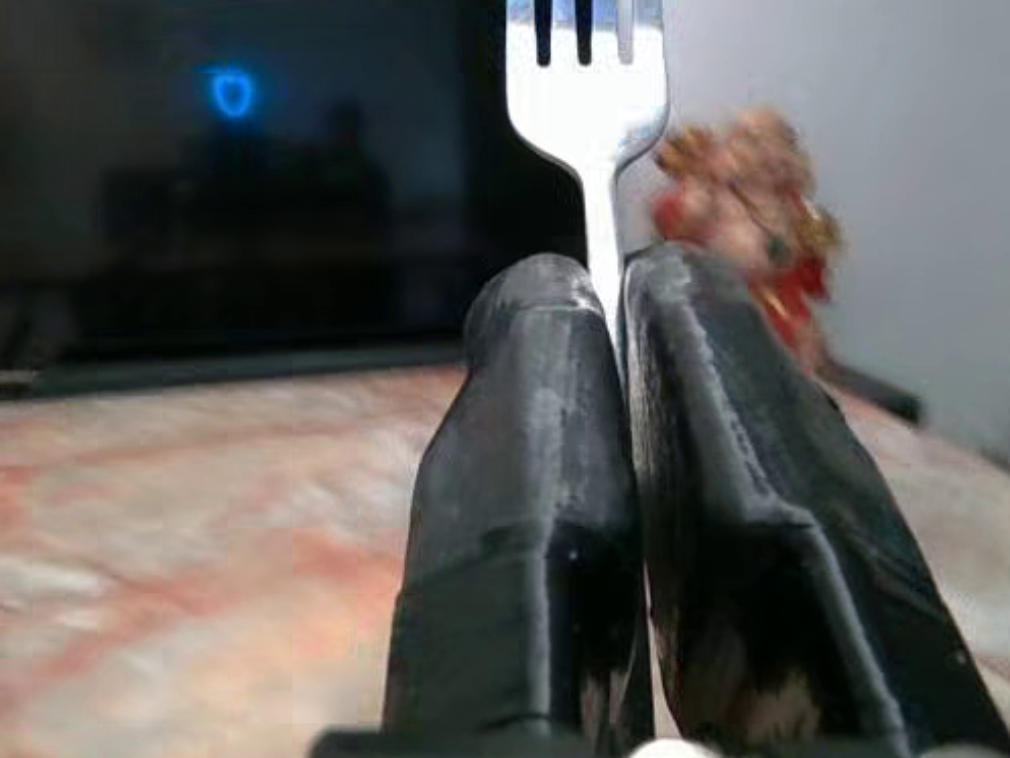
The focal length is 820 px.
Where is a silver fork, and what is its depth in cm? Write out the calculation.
Location: (594, 116)
Edge pixels: (509, 95), (665, 86)
Apparent span = √((665 - 509)² + (95 - 86)²) = 156 px
Physical span ≈ 2.3 cm
Depth = focal length × physical span / apparent span = 820 × 2.3 / 156 = 12.1 cm
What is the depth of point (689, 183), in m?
1.291
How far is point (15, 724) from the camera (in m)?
0.358
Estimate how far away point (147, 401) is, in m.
0.847
